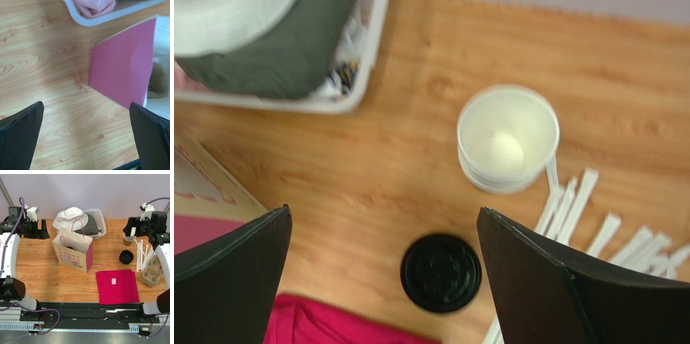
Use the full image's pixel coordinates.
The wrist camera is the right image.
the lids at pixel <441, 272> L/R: right
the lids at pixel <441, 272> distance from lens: 0.372 m
